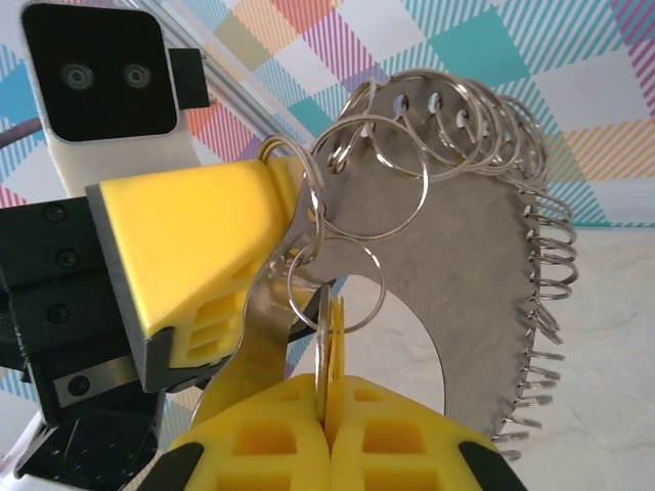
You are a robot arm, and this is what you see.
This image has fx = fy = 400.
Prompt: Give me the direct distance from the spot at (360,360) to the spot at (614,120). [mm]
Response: 510 millimeters.

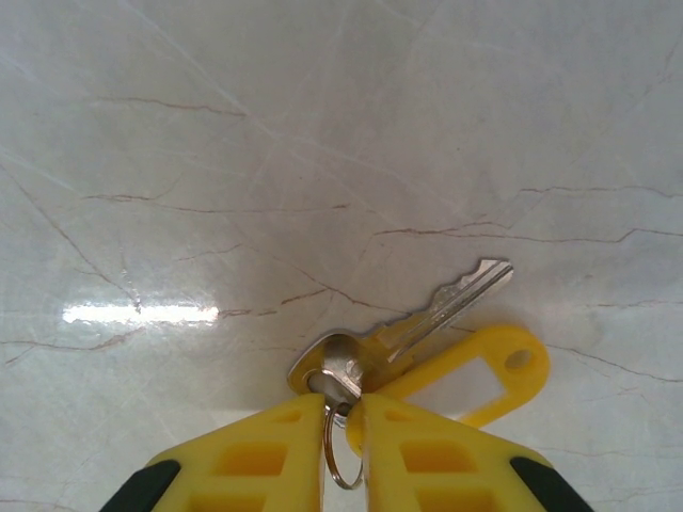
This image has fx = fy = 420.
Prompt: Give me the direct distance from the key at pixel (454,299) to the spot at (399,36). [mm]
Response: 50 millimeters.

